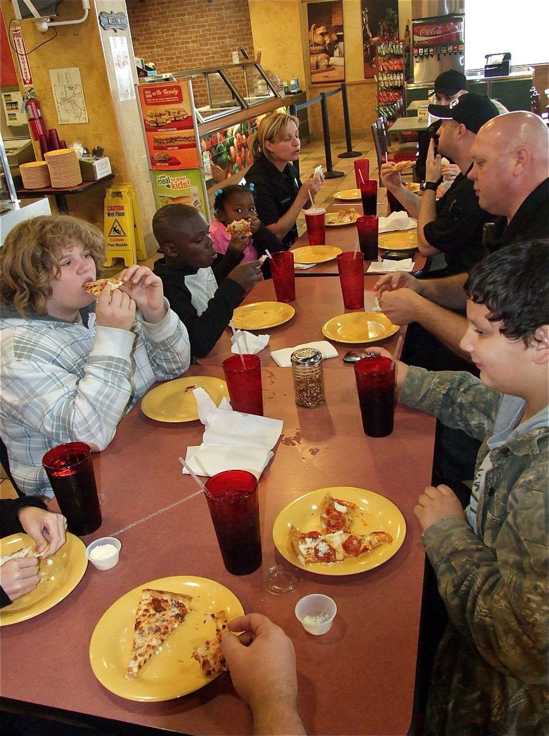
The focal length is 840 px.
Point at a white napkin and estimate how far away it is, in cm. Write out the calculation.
Pixel: (232, 439)
Edges: (187, 448), (275, 444)
Size in pixels = √((275 - 187)² + (448 - 444)²) = 88 px
Real size ≈ 17.0 cm
Distance from the camera = focal length · real size / size in pixels = 840 · 17.0 / 88 = 162.3 cm
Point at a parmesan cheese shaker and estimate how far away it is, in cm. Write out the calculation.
Pixel: (308, 376)
Edges: (305, 347), (310, 408)
Size in pixels = √((310 - 305)² + (408 - 347)²) = 61 px
Real size ≈ 12.3 cm
Distance from the camera = focal length · real size / size in pixels = 840 · 12.3 / 61 = 169.4 cm
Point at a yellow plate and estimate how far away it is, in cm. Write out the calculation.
Pixel: (175, 648)
Edges: (102, 682), (229, 591)
Size in pixels = √((229 - 102)² + (682 - 591)²) = 156 px
Real size ≈ 23.1 cm
Distance from the camera = focal length · real size / size in pixels = 840 · 23.1 / 156 = 124.4 cm
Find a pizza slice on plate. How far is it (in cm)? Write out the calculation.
Pixel: (334, 544)
Edges: (291, 548), (392, 540)
Size in pixels = √((392 - 291)² + (548 - 540)²) = 101 px
Real size ≈ 16.1 cm
Distance from the camera = focal length · real size / size in pixels = 840 · 16.1 / 101 = 133.9 cm
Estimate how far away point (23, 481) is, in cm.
176.2
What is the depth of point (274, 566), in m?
1.333
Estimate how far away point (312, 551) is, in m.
1.333
